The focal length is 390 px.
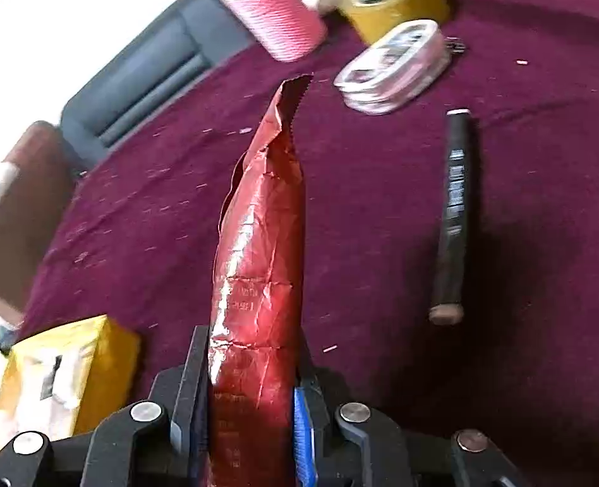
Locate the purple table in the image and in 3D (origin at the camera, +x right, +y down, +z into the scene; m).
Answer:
(565, 242), at (0.137, 0.000, 0.165)

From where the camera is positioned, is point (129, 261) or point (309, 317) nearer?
point (309, 317)

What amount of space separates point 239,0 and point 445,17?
236mm

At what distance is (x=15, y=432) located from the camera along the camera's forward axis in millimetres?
294

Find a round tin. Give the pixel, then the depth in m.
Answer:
(391,66), 0.282 m

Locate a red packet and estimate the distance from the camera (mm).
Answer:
(258, 306), 94 mm

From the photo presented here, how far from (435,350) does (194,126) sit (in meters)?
0.459

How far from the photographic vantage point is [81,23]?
52.43 inches

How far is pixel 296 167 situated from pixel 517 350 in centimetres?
13.5

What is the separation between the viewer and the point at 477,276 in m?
0.187

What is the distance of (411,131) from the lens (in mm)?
273

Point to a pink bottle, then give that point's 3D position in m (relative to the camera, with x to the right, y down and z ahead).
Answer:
(271,2), at (-0.024, -0.281, 0.391)

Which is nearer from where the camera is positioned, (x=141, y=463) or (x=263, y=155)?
(x=141, y=463)

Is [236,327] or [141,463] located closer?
[141,463]

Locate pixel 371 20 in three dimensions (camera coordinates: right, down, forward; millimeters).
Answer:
(78, -217, 333)

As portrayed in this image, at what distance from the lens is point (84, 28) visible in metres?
1.353

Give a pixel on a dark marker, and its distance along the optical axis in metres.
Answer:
(452, 217), 0.198 metres

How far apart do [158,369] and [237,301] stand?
22.5 cm

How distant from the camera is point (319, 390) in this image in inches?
3.48

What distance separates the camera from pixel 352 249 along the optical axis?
24.5 centimetres

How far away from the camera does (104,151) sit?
151.4 cm

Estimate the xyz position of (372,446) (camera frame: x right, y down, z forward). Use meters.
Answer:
(0.016, 0.040, 0.070)
